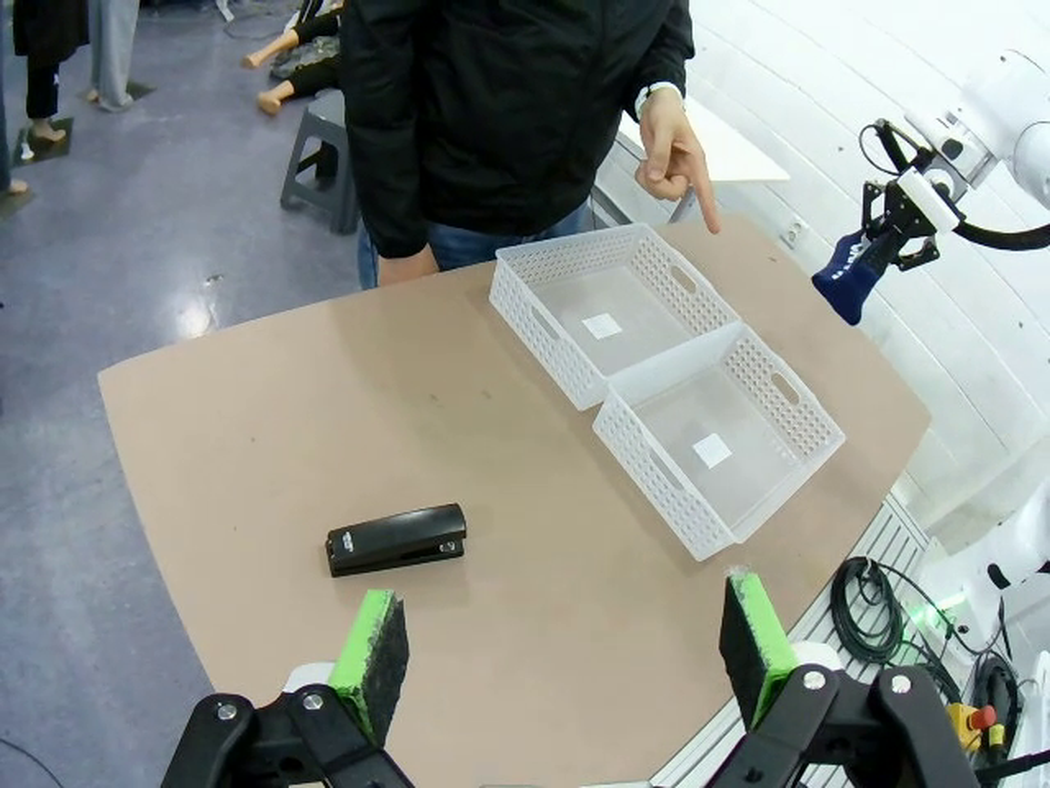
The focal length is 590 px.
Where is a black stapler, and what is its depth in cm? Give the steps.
Pixel: (429, 534)
Opposite edges: (327, 555), (465, 528)
Size in the image = √((465 - 327)² + (555 - 528)²) = 141 px
True size ≈ 11.6 cm
Depth = focal length × true size / size in the image = 590 × 11.6 / 141 = 48.5 cm
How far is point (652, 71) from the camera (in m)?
0.662
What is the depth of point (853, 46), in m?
1.442
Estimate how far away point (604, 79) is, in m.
0.632
